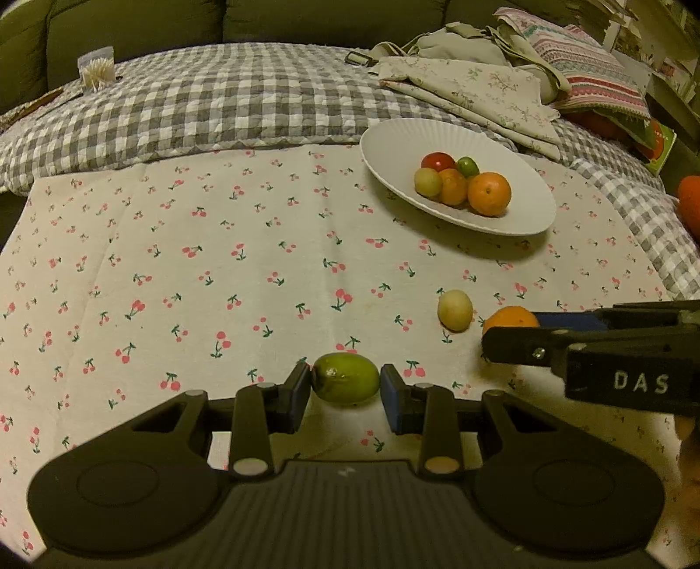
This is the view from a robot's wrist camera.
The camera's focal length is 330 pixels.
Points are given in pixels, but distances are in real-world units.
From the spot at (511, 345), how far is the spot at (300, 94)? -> 35.3 cm
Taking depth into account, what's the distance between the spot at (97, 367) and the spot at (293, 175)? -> 24.7 cm
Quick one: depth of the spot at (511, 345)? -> 13.8 cm
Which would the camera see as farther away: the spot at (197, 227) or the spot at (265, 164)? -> the spot at (265, 164)
